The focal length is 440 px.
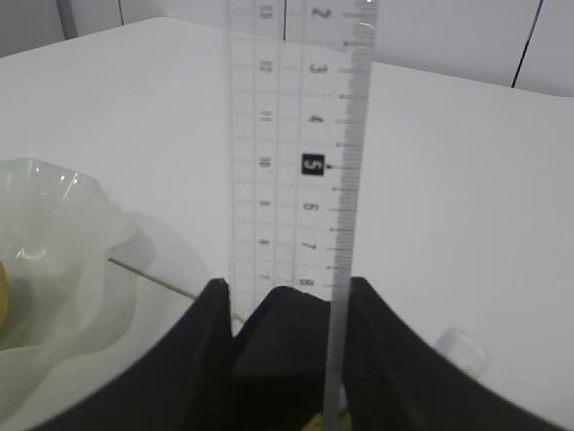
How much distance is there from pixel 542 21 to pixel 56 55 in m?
0.735

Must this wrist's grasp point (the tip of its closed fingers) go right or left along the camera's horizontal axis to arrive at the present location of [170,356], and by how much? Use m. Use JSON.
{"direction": "left", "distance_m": 0.020}

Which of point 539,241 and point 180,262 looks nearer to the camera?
point 180,262

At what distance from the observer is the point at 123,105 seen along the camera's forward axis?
1.801 ft

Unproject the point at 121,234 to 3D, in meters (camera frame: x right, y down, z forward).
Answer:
(-0.103, 0.022, 0.271)

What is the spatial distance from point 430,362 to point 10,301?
28.7 centimetres

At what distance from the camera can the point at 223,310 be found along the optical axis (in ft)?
0.329

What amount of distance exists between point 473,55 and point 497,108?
159 millimetres

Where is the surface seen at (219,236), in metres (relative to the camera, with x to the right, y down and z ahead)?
(-0.054, 0.030, 0.345)

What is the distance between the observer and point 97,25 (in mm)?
1048

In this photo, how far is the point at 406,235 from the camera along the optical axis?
356mm

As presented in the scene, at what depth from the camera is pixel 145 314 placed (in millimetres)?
279

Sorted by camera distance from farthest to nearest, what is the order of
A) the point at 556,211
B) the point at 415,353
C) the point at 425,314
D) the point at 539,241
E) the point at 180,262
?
the point at 556,211 > the point at 539,241 > the point at 180,262 > the point at 425,314 > the point at 415,353

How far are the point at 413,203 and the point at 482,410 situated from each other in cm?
34.4

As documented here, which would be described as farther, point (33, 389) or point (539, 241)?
point (539, 241)

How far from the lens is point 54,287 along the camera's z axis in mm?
288

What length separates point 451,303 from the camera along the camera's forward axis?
29.7 cm

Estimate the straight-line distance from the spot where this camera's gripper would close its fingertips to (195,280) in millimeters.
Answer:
197

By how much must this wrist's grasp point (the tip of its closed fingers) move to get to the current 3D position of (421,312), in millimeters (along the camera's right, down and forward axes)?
(88, 49, 168)

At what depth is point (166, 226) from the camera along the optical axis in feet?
1.160

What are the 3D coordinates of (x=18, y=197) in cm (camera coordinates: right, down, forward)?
(-19.1, 0.0, 31.4)

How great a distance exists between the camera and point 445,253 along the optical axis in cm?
33.9

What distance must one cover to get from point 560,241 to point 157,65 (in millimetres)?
578

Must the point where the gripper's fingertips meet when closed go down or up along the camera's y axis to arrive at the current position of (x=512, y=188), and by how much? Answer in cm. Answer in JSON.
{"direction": "up", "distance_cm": 3.5}

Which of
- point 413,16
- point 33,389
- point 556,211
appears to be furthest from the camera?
point 413,16

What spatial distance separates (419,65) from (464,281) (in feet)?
1.742

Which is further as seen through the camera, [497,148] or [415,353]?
[497,148]
